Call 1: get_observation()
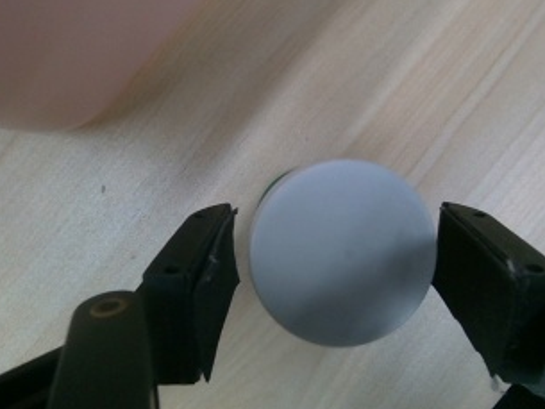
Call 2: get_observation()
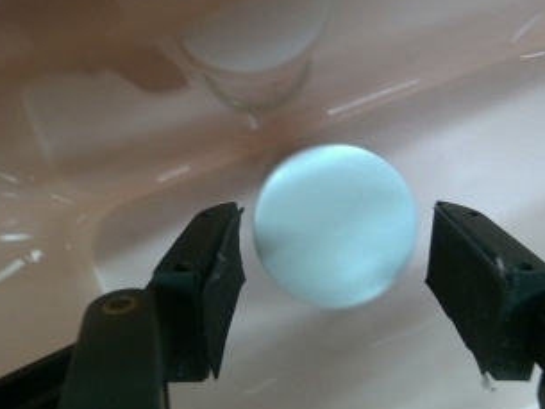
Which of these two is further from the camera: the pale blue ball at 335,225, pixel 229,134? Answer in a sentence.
Of the two, the pale blue ball at 335,225 and pixel 229,134, the farther is pixel 229,134.
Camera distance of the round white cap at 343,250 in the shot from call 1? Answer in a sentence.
The z-distance from the camera to the round white cap at 343,250 in the shot from call 1 is 7.8 cm.
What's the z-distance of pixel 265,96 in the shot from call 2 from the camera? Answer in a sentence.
Along the camera's viewing axis, pixel 265,96 in the shot from call 2 is 14.3 cm out.
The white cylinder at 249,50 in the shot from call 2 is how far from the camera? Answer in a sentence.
The estimated depth of the white cylinder at 249,50 in the shot from call 2 from the camera is 14.1 cm.
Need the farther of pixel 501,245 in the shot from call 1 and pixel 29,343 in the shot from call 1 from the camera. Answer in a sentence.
Of pixel 501,245 in the shot from call 1 and pixel 29,343 in the shot from call 1, the camera is farther from pixel 29,343 in the shot from call 1.
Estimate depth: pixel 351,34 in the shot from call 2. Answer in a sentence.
Pixel 351,34 in the shot from call 2 is at a depth of 14.1 cm.
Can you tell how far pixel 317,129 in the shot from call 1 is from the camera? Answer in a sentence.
From the lens, pixel 317,129 in the shot from call 1 is about 13.3 cm away.
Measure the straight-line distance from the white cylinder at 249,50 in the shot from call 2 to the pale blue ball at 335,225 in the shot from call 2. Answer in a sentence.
Taking depth into account, the white cylinder at 249,50 in the shot from call 2 and the pale blue ball at 335,225 in the shot from call 2 are 8.1 cm apart.
